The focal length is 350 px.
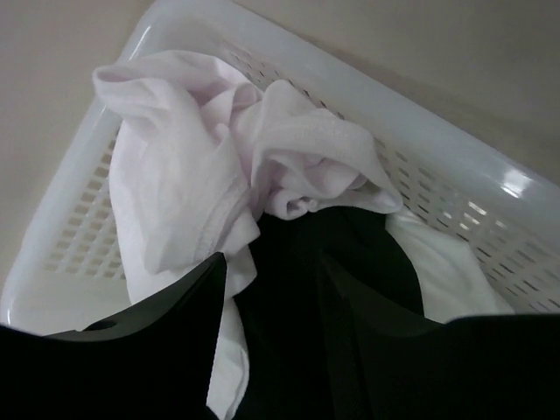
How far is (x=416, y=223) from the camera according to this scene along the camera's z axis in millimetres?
158

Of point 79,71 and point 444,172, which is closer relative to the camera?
point 444,172

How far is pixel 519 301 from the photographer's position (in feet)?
0.482

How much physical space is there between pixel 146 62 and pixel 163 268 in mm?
101

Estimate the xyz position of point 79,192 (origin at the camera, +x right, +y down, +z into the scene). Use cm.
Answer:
(-13.0, -1.4, 21.9)

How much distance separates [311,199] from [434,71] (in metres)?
0.092

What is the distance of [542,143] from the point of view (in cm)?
15.4

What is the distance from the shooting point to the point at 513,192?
10.3cm

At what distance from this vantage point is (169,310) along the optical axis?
0.281 feet

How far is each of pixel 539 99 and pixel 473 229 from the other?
2.89 inches

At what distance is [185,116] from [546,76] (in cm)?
16.2

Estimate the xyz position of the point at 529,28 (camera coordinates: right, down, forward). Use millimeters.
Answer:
(110, -82, 151)

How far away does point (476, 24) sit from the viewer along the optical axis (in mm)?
160

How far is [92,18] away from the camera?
7.01 inches

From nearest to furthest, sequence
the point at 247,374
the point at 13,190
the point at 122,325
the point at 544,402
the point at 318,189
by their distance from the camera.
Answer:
the point at 544,402 < the point at 122,325 < the point at 318,189 < the point at 247,374 < the point at 13,190

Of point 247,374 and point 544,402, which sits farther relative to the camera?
point 247,374

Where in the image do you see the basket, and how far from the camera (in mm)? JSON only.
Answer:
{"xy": [491, 171], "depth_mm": 105}

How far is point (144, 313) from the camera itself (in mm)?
83

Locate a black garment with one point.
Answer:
[349,262]
